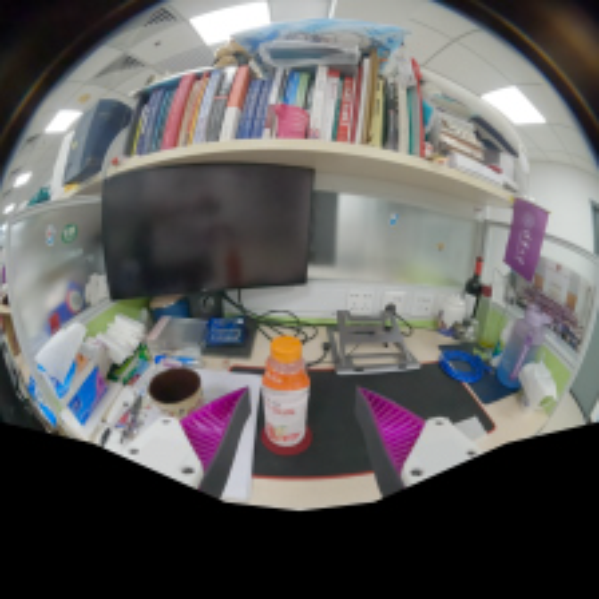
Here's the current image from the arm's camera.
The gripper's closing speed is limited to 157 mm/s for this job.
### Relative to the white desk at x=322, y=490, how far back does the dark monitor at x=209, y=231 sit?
about 26.9 centimetres

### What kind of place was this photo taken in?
It was taken at a cluttered desk in an office cubicle.

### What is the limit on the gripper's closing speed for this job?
The gripper's closing speed is limited to 157 mm/s.

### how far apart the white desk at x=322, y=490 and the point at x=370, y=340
about 42.0 centimetres

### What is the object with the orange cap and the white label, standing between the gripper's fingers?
A bottle of orange drink

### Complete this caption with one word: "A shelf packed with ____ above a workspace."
Books

